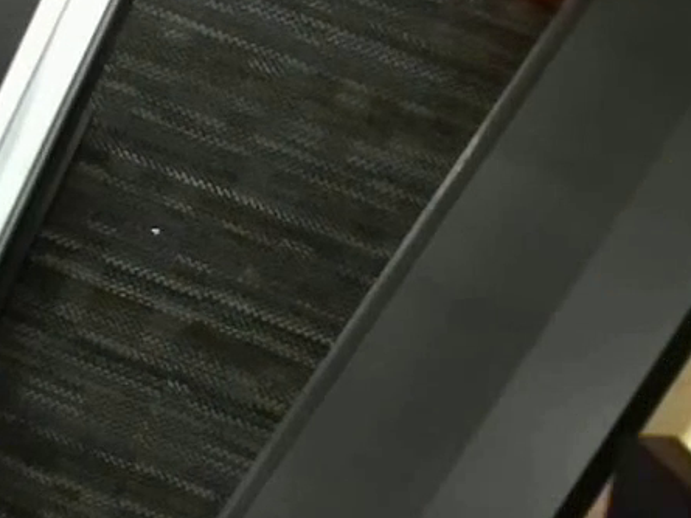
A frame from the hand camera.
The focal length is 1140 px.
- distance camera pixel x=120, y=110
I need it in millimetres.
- 1341 millimetres.
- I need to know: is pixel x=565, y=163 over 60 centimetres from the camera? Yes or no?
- Yes.
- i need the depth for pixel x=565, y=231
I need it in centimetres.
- 140.3 centimetres.
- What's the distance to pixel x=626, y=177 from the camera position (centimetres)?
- 141.7 centimetres.
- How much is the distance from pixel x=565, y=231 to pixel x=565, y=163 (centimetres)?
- 7.9 centimetres.
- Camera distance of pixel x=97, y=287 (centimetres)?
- 132.5 centimetres.
